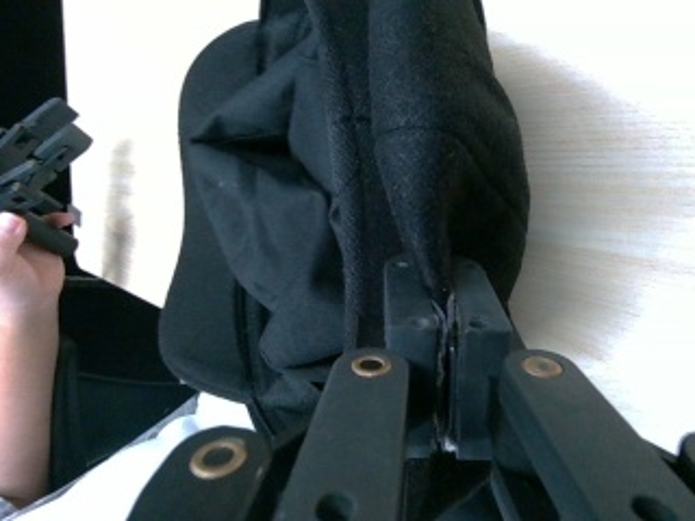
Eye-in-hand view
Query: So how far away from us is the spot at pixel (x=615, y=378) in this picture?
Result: 17.7 centimeters.
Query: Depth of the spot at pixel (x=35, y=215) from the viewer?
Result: 45.9 centimeters.
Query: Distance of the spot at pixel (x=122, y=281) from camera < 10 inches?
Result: No.
